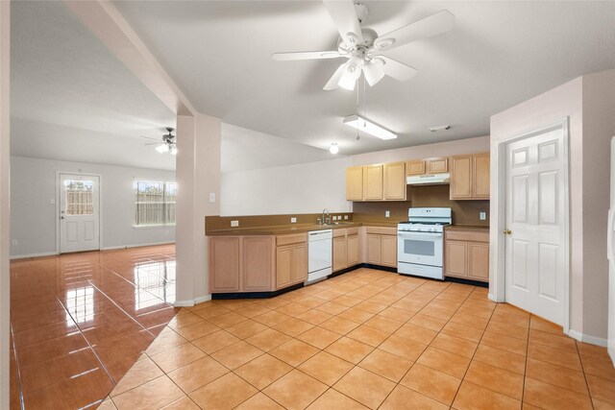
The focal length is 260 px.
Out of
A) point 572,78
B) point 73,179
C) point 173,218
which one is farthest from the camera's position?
point 173,218

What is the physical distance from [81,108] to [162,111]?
3.39ft

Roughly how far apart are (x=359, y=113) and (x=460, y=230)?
8.29 ft

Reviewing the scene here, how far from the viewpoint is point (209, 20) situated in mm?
1748

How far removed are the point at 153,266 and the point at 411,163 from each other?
5.55 metres

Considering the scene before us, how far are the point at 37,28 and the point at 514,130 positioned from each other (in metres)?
4.69

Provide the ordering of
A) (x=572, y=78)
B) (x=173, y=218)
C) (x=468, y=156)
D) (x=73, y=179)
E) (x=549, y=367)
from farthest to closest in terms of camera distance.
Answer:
(x=173, y=218), (x=73, y=179), (x=468, y=156), (x=572, y=78), (x=549, y=367)

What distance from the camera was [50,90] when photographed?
3037mm

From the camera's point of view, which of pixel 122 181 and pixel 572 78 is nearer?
pixel 572 78

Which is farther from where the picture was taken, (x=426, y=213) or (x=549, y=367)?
(x=426, y=213)

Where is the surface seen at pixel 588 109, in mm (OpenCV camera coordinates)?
(2583, -874, 2422)

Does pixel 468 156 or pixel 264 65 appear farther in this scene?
pixel 468 156

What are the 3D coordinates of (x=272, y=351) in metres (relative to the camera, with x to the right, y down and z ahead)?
(-0.30, 1.27, 2.28)

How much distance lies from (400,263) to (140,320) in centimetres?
401

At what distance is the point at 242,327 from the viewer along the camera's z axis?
2736 mm

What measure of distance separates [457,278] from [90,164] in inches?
355

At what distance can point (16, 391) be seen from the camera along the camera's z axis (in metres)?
1.79

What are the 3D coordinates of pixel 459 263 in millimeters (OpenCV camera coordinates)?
(2461, 947, 4258)

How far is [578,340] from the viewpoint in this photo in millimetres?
2461

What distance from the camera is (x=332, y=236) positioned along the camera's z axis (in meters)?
4.65

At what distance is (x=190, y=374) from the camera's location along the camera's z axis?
1.98 metres

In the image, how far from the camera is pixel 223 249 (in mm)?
3531

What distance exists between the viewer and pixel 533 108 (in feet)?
9.63
